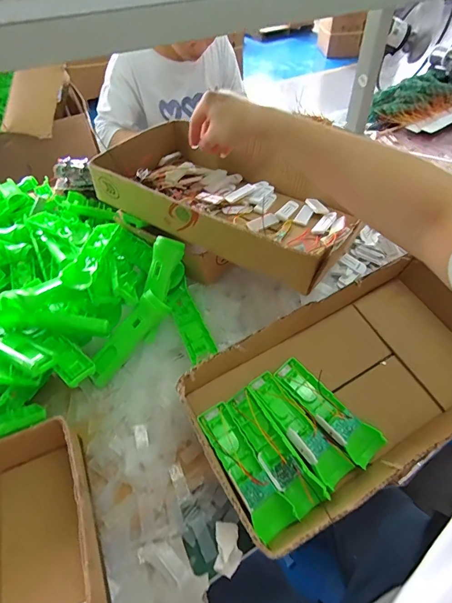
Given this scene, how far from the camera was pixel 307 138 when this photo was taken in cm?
38.4

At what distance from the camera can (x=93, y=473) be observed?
0.45 meters

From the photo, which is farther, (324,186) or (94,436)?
(94,436)

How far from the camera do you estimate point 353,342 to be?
524mm

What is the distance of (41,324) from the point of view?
498mm

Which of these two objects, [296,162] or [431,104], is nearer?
[296,162]

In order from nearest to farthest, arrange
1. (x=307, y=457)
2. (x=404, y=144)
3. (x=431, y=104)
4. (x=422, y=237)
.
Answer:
(x=422, y=237) < (x=307, y=457) < (x=404, y=144) < (x=431, y=104)

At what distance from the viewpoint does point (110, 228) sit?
59.8cm

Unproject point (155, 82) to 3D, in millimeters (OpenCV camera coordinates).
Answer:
(-210, -653, 1026)

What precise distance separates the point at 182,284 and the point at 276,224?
0.18 metres

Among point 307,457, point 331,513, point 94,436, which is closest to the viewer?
point 331,513

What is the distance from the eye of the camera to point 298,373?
19.47 inches

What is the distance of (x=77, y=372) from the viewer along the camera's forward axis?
0.48m

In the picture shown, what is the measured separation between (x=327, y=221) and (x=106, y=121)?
0.87 m

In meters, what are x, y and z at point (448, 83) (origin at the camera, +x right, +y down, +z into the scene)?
(0.833, -0.818, 1.293)

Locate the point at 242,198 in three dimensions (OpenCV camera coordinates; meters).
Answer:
(0.028, -0.177, 0.589)

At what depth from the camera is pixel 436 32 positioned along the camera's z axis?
148.2 centimetres

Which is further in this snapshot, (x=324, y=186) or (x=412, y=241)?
(x=324, y=186)

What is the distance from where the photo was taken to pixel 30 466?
1.447 feet

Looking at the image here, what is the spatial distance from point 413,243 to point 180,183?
15.29 inches

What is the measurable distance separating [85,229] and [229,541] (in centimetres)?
55.2

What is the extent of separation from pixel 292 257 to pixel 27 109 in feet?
4.08

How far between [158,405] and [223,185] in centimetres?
40.0
